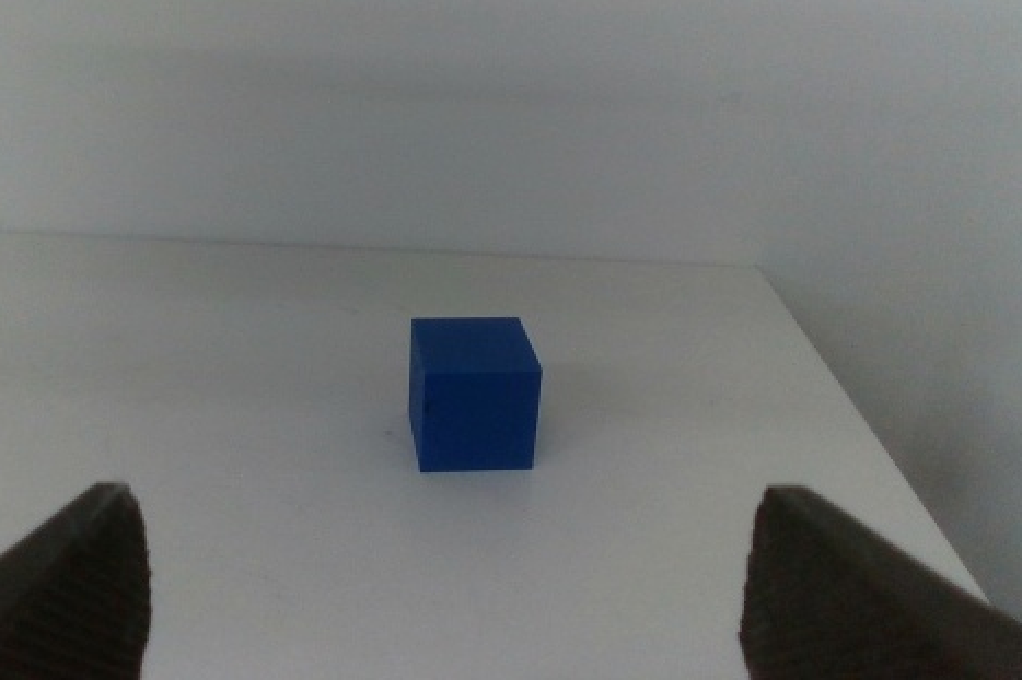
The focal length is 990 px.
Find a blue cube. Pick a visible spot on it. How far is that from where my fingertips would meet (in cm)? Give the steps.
Where the fingertips would meet: pixel (446, 558), depth ≈ 11.9 cm
Blue cube: pixel (471, 394), depth ≈ 41.5 cm
Ahead = object depth − fingertip depth = 41.5 − 11.9 = 29.6 cm
Right of the fingertips ≈ 2.9 cm
Down from the fingertips ≈ 1.1 cm
Straight-line distance = √(ahead² + right² + down²) = √(29.6² + 2.9² + 1.1²) = 29.8 cm
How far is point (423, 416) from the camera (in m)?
0.420
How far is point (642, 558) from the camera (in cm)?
38.4
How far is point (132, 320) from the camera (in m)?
0.563
